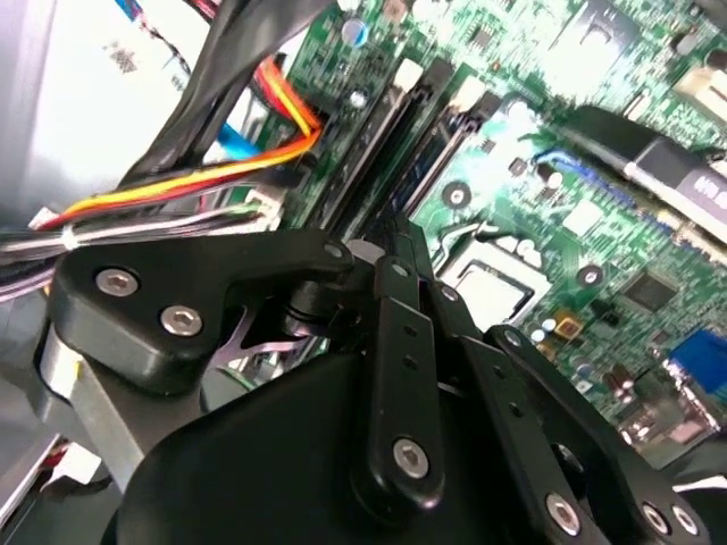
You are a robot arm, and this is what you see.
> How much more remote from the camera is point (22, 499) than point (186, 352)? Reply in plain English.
The offset in depth of point (22, 499) relative to point (186, 352) is 110 mm.
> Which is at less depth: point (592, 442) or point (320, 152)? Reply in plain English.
In this photo, of point (592, 442) and point (320, 152), the one closer to the camera is point (592, 442).
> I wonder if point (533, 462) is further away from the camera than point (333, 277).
No.
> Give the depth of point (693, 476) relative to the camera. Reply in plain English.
The distance between the camera and point (693, 476) comes out to 186 mm.
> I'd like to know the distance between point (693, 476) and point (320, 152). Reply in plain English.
Between point (693, 476) and point (320, 152), the distance is 203 mm.
